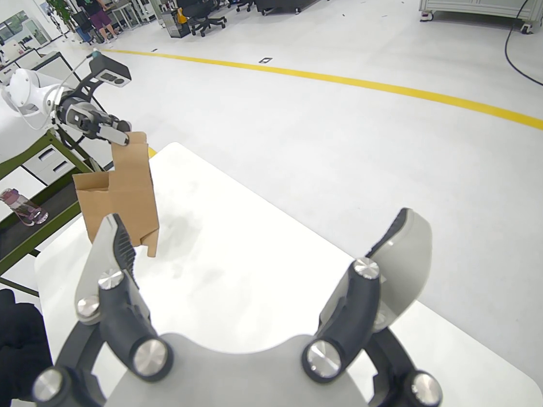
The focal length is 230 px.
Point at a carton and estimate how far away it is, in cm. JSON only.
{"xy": [125, 195], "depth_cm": 42.1}
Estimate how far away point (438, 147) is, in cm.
124.3
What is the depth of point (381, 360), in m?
0.077
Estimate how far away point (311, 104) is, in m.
1.815
